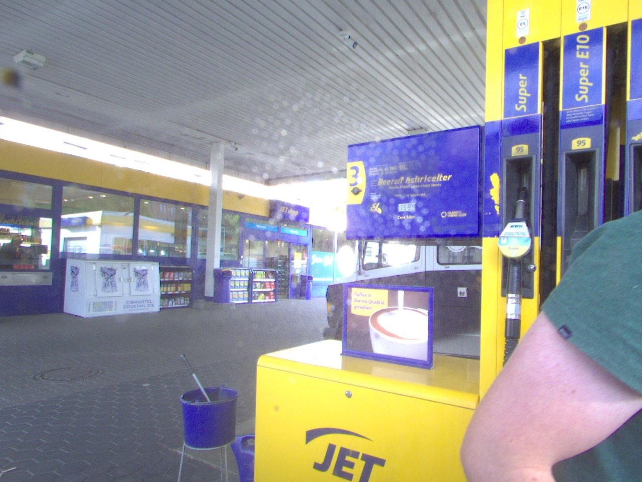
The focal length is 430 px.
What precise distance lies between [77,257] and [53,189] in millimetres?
2126

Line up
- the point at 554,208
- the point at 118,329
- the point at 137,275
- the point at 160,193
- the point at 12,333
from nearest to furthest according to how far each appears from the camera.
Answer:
the point at 554,208 < the point at 12,333 < the point at 118,329 < the point at 137,275 < the point at 160,193

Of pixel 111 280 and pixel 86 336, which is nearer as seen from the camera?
pixel 86 336

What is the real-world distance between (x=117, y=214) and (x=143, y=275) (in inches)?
269

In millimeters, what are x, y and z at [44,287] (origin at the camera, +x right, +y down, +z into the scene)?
(-6082, 991, 9766)

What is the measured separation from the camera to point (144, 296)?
10665 millimetres

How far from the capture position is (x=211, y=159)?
41.8 feet

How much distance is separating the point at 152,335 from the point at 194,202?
5.47 metres

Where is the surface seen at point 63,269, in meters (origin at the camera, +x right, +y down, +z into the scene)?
(-5.86, 0.63, 10.09)

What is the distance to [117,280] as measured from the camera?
10.1 metres

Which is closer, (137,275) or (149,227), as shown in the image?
(137,275)

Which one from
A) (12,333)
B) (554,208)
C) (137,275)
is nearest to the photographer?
(554,208)

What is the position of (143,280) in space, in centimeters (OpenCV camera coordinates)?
(-428, 94, 1064)

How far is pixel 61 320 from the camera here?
893cm

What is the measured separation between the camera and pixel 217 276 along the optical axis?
1224cm

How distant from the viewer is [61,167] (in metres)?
10.0

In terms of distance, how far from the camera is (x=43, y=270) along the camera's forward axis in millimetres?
9757

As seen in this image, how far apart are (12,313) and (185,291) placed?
12.9 feet

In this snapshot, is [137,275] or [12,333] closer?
[12,333]

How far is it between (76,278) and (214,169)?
15.3ft

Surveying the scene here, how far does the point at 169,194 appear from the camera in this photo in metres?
12.2

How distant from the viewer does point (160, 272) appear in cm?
1113

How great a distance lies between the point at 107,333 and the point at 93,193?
501cm
